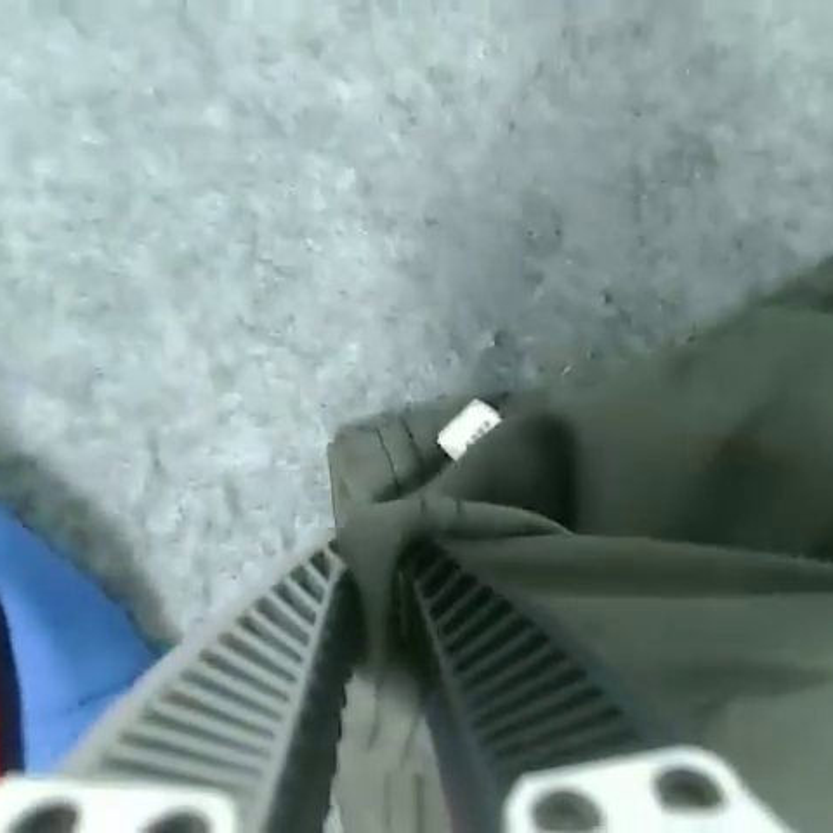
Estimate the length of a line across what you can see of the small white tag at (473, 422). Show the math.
Real size ≈ 1.7 cm
Opposite edges: (443, 450), (491, 406)
Size in pixels = √((491 − 443)² + (450 − 406)²) = 65 px
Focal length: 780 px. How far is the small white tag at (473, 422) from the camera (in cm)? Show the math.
Depth = focal length × real size / size in pixels = 780 × 1.7 / 65 = 20.4 cm
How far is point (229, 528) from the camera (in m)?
0.201
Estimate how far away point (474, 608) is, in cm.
10.9
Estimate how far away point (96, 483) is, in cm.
20.0
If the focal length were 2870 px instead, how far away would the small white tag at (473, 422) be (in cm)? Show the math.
Depth = focal length × real size / size in pixels = 2870 × 1.7 / 65 = 75.1 cm
